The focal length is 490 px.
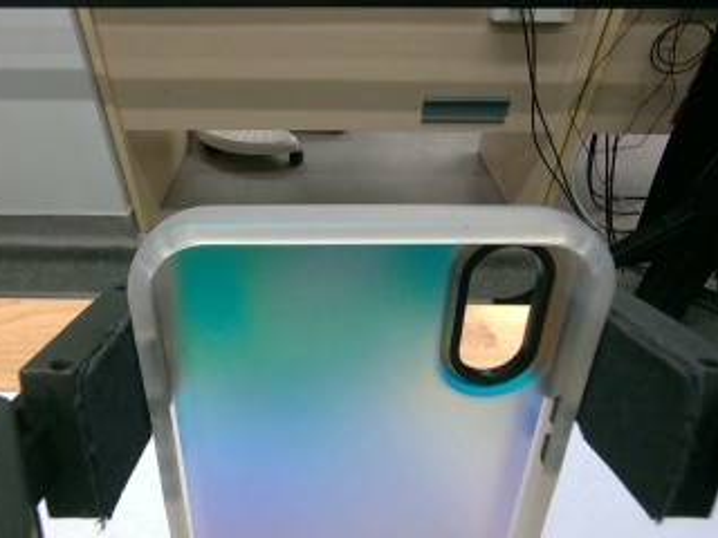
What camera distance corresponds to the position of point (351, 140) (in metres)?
2.00

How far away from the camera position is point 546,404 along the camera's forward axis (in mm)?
89

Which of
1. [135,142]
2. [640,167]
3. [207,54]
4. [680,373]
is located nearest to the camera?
[680,373]

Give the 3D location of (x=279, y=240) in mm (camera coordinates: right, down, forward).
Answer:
(-11, -4, 69)

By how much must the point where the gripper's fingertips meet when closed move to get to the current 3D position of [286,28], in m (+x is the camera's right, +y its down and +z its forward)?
(-0.166, -0.560, 0.985)

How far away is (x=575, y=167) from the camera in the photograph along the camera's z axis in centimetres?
151.2

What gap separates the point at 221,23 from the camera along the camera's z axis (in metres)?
1.08

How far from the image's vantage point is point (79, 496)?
0.06 m

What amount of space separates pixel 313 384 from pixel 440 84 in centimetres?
123.3

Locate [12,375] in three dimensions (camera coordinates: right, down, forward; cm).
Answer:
(-21.6, 6.7, 28.2)

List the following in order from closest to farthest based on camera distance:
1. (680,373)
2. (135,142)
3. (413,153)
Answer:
(680,373), (135,142), (413,153)

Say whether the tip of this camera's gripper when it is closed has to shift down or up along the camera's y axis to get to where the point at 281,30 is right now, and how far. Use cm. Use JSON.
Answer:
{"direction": "up", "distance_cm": 55.6}

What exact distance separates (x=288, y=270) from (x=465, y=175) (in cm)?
180.5

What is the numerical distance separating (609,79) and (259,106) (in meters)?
0.85

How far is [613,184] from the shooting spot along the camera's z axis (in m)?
1.56

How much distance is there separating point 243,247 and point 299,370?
0.02m

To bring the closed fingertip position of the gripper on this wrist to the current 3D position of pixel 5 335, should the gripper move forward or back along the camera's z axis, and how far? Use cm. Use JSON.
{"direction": "forward", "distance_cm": 19.5}

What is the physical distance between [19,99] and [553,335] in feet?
4.72

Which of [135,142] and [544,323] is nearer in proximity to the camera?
[544,323]

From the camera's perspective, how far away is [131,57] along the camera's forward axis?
1.12m

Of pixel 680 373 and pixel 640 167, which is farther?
pixel 640 167

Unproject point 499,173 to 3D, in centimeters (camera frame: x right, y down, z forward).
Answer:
(47.9, -32.9, 173.2)

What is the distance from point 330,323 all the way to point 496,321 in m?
0.28

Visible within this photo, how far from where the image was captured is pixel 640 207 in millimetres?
1558

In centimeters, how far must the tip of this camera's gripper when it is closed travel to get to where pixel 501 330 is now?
24.7

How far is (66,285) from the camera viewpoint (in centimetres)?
125.6

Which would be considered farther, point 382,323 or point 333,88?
point 333,88
